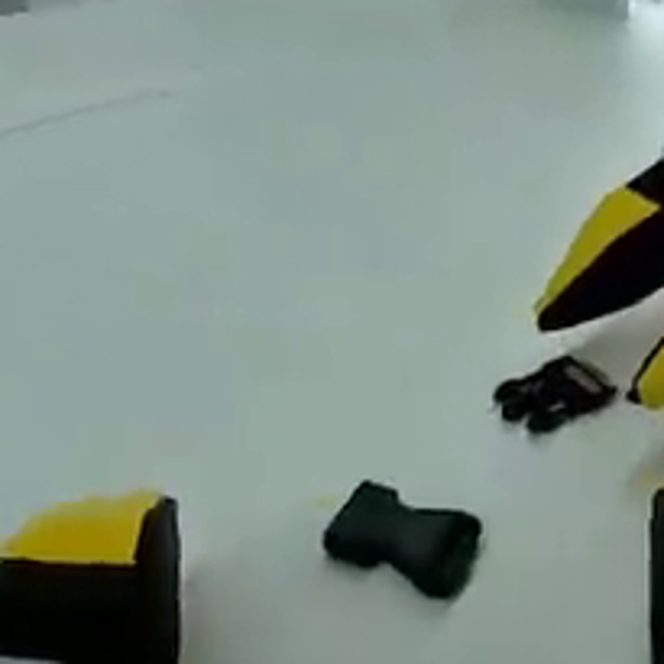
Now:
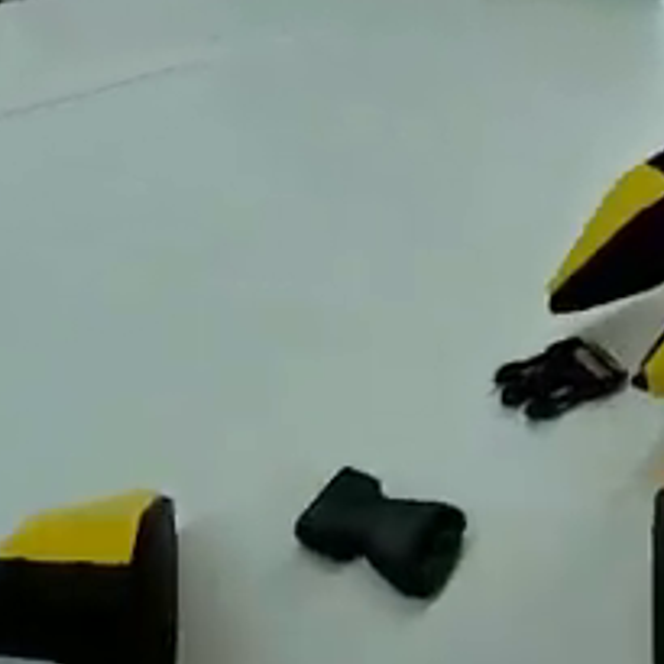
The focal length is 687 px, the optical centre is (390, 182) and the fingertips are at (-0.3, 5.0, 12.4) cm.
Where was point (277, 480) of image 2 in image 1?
[284, 492]
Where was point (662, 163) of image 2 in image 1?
[639, 187]
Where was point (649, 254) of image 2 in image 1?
[629, 273]
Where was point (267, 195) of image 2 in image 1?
[254, 221]
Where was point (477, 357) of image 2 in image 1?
[473, 376]
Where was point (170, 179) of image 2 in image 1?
[157, 204]
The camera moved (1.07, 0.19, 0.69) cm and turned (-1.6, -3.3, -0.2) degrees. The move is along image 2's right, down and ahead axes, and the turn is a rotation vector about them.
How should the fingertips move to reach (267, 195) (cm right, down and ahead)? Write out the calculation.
Match in image 1: (254, 221)
Lens distortion: small
Corrected for the turn = (254, 221) rotated by (1.6, 3.3, 0.2) degrees = (295, 201)
Parallax in x = 295 - 267 = 28 px
Pixels from centre = 295 - 390 = -95 px
Depth = (focal length * move right - pixels from centre * move ahead) / parallax = (687 * 1.07 - (-95) * 0.69) / 28 = (735.09 - (-65.55)) / 28 = 800.64 / 28 = 28.6 cm
Right of the camera = (x - centre x) * depth / focal length = (267 - 390) * 28.6 / 687 = -5.1 cm
Down from the camera = (y - centre y) * depth / focal length = (195 - 182) * 28.6 / 687 = 0.5 cm
From the fingertips = (right, down, depth) - fingertips = (-5.1, 0.5, 28.6) - (-0.3, 5.0, 12.4) = (-4.8, -4.5, 16.2) cm
Would the fingertips close on that exact spot? no
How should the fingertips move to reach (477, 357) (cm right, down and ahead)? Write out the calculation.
Match in image 1: (473, 376)
Lens distortion: small
Corrected for the turn = (473, 376) rotated by (1.6, 3.3, 0.2) degrees = (512, 357)
Parallax in x = 512 - 477 = 35 px
Pixels from centre = 512 - 390 = 122 px
Depth = (focal length * move right - pixels from centre * move ahead) / parallax = (687 * 1.07 - 122 * 0.69) / 35 = (735.09 - 84.18) / 35 = 650.91 / 35 = 18.6 cm
Right of the camera: about 2.4 cm
Down from the camera: about 4.9 cm
From the fingertips = (right, down, depth) - fingertips = (2.4, 4.9, 18.6) - (-0.3, 5.0, 12.4) = (2.7, -0.1, 6.2) cm
Would the fingertips close on that exact spot? no
